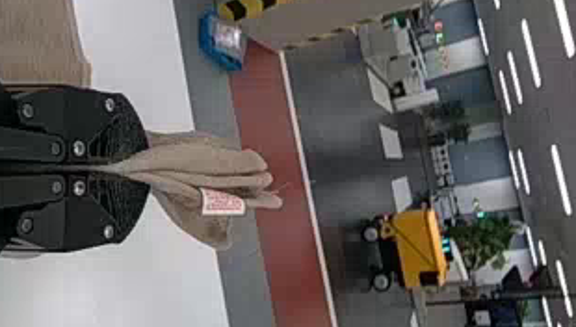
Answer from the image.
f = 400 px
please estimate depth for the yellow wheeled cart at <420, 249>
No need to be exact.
roughly 3.9 metres

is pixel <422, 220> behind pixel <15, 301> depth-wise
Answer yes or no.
yes

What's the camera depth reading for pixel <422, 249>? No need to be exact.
roughly 3.9 metres

